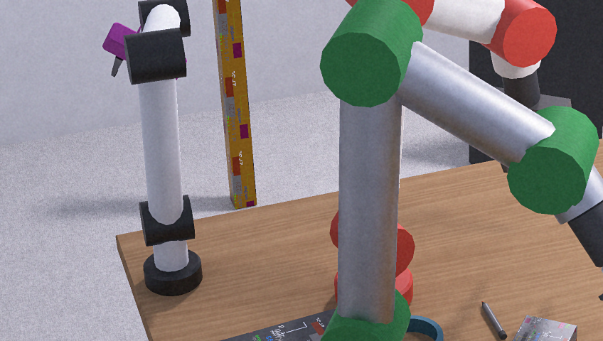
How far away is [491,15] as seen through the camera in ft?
6.913

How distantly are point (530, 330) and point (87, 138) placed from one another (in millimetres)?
2673

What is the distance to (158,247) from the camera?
2323 mm

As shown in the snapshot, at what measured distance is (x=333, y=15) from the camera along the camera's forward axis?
4.707m

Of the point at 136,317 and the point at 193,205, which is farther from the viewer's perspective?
the point at 193,205

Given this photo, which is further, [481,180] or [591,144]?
[481,180]

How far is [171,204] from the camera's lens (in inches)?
88.93

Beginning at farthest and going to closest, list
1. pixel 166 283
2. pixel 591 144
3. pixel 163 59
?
pixel 166 283 > pixel 163 59 > pixel 591 144

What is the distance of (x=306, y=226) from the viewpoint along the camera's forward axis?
2493mm

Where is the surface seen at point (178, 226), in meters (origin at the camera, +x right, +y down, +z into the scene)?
(-0.182, 0.083, 2.295)

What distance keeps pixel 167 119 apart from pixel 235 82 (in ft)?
6.401

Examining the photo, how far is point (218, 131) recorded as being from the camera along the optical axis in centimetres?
464.1

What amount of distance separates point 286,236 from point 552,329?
1.610ft

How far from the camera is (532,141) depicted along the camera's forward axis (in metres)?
1.816

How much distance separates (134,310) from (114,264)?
219 mm

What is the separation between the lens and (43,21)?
14.704 feet

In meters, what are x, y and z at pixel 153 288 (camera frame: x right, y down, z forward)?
(-0.224, 0.178, 2.345)
